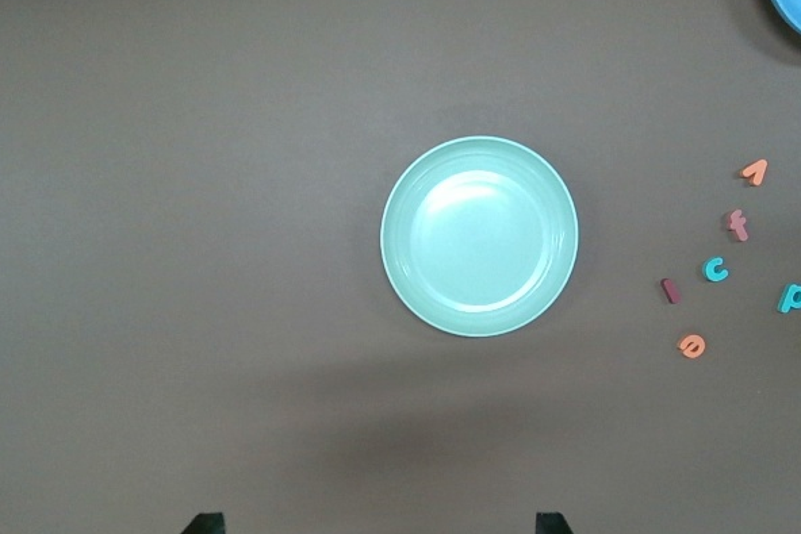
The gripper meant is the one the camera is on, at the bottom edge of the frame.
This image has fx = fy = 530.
Q1. What translation of the gripper, in its own frame, lands the fingertips on the blue plate at column 479, row 225? Roughly is fine. Use a full sentence.
A1. The arm brings its fingertips to the blue plate at column 479, row 225 by translating the gripper 8 cm right, 13 cm up and 39 cm forward.

